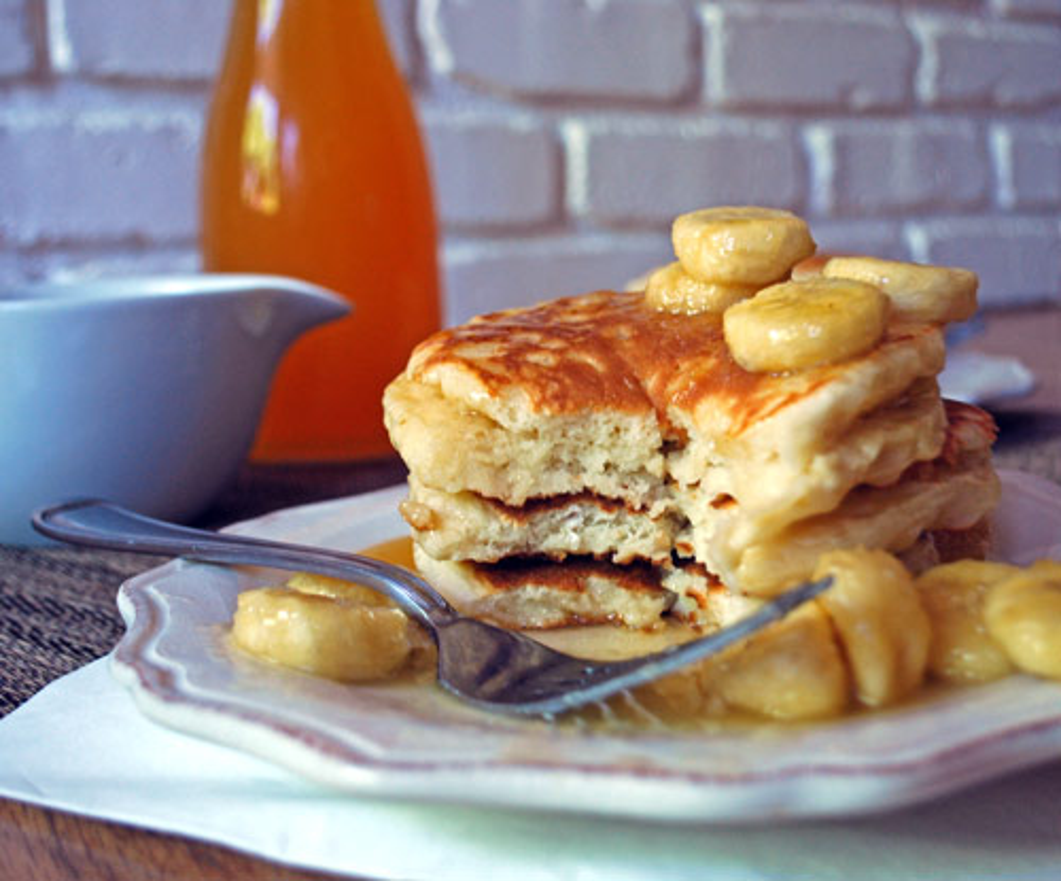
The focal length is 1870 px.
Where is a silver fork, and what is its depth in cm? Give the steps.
Pixel: (455, 633)
Edges: (35, 519), (805, 601)
Apparent size = sqrt((805 - 35)^2 + (601 - 519)^2) = 774 px
Real size ≈ 13.4 cm
Depth = focal length * real size / apparent size = 1870 * 13.4 / 774 = 32.4 cm
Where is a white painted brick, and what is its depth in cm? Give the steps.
Pixel: (680, 168)
Edges: (569, 173), (801, 162)
Apparent size = sqrt((801 - 569)^2 + (173 - 162)^2) = 232 px
Real size ≈ 9.9 cm
Depth = focal length * real size / apparent size = 1870 * 9.9 / 232 = 79.8 cm
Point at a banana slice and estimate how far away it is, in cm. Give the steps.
Pixel: (762, 676)
Edges: (639, 701), (843, 659)
Apparent size = sqrt((843 - 639)^2 + (701 - 659)^2) = 208 px
Real size ≈ 3.3 cm
Depth = focal length * real size / apparent size = 1870 * 3.3 / 208 = 29.7 cm
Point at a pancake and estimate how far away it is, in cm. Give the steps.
Pixel: (669, 461)
Edges: (406, 461), (987, 457)
Apparent size = sqrt((987 - 406)^2 + (461 - 457)^2) = 581 px
Real size ≈ 11.6 cm
Depth = focal length * real size / apparent size = 1870 * 11.6 / 581 = 37.3 cm
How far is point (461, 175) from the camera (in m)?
0.72
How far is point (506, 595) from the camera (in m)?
0.38
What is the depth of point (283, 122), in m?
0.51
